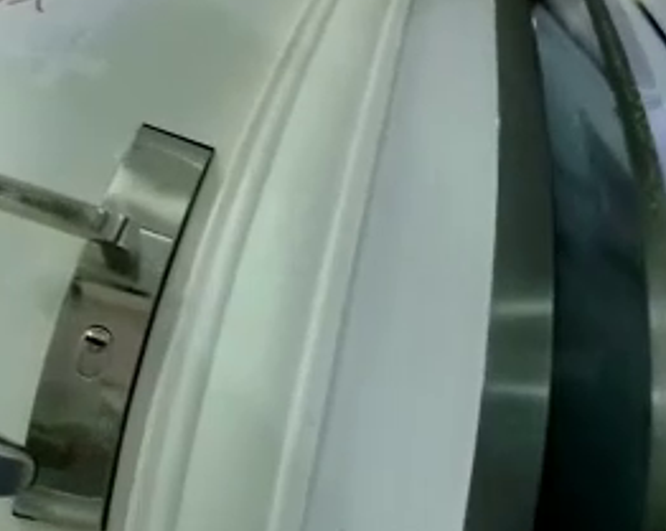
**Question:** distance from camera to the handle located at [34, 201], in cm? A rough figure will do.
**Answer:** about 22 centimetres

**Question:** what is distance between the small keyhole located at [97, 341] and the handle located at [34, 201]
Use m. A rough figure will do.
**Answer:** about 0.10 metres

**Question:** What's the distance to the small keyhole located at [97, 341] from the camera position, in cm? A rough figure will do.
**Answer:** about 25 centimetres

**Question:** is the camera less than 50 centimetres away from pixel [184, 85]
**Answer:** yes

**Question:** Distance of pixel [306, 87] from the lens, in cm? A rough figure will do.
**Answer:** about 39 centimetres

